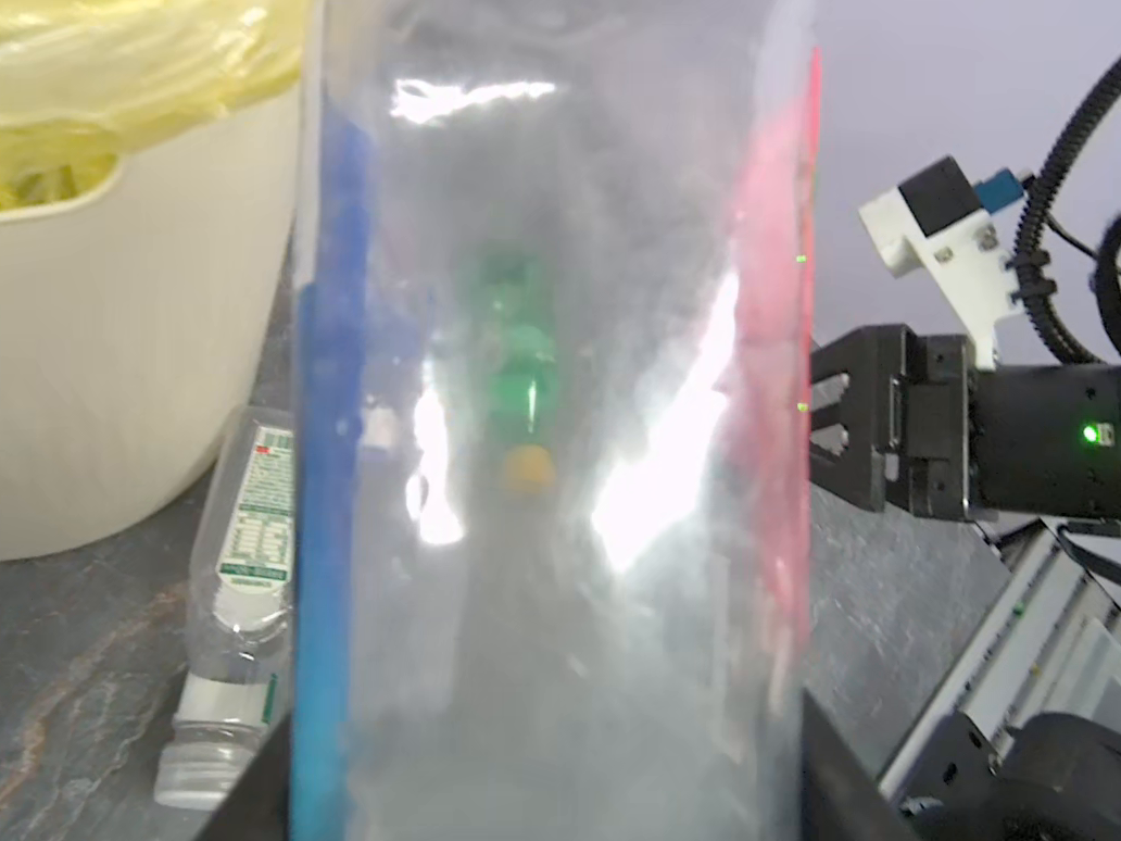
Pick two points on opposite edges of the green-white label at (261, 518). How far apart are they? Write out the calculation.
True size ≈ 7.4 cm
Edges: (251, 591), (274, 428)
Size in the image = √((274 − 251)² + (591 − 428)²) = 165 px
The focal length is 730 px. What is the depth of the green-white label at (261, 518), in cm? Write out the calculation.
Depth = focal length × true size / size in the image = 730 × 7.4 / 165 = 32.7 cm
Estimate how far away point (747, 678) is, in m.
0.073
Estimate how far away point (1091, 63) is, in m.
0.501
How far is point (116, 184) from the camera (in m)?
0.192
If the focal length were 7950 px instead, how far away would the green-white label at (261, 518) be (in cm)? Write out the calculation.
Depth = focal length × true size / size in the image = 7950 × 7.4 / 165 = 356.5 cm
